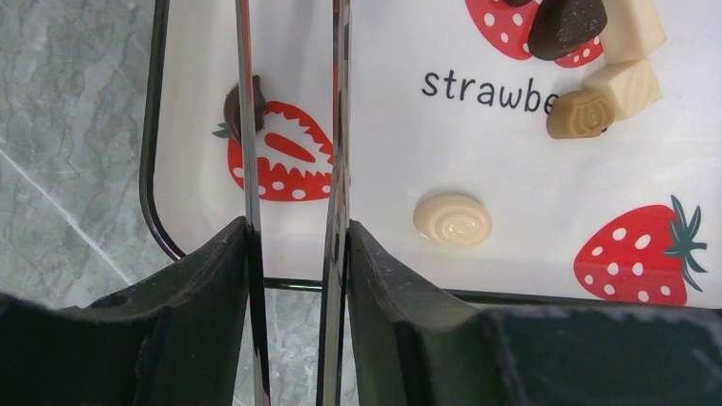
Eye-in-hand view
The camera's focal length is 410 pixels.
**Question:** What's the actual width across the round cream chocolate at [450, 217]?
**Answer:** 26 mm

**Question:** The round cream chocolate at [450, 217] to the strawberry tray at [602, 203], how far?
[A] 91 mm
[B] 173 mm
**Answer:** [A] 91 mm

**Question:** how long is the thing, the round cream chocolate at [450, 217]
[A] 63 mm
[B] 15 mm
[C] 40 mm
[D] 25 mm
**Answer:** [C] 40 mm

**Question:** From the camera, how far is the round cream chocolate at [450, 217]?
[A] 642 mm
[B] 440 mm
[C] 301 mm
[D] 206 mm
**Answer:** [D] 206 mm

